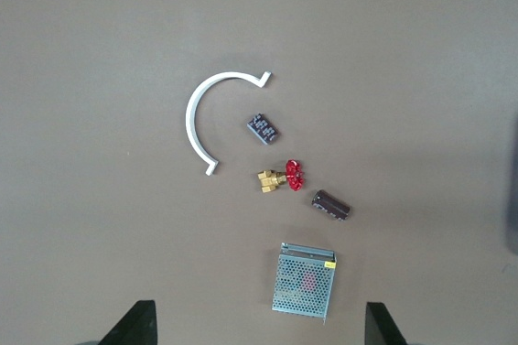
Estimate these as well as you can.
left or right from the jaws to the red handwheel at (295,174) ... right
required vertical end effector shift to the red handwheel at (295,174), wrist frame (centimeters) ... up 4.8
remaining end effector advance to the red handwheel at (295,174) (centimeters) ... 42.1
